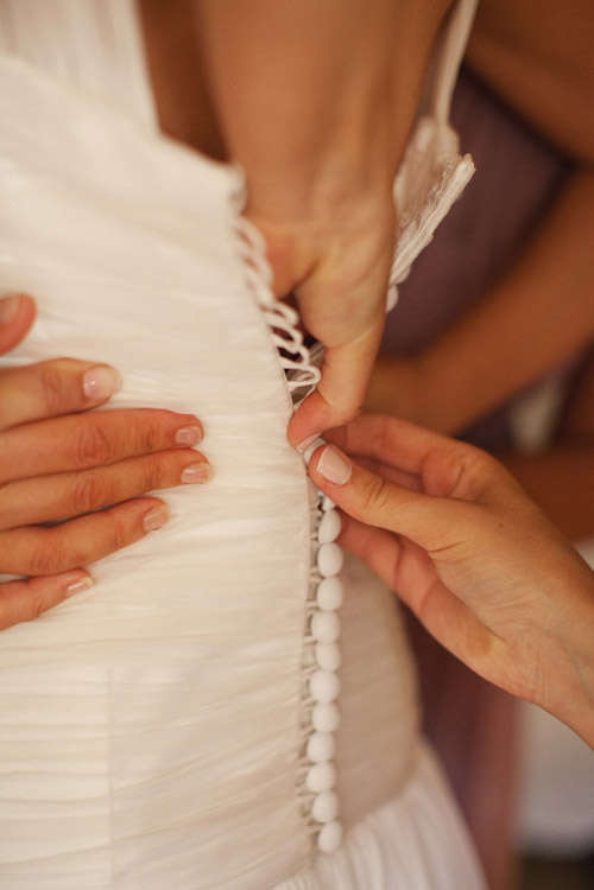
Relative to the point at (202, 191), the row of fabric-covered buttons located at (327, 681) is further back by 4.4 inches.
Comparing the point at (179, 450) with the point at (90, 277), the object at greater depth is the point at (179, 450).
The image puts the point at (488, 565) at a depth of 13.4 inches.
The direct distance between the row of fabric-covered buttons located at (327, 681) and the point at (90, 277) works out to 7.2 inches.
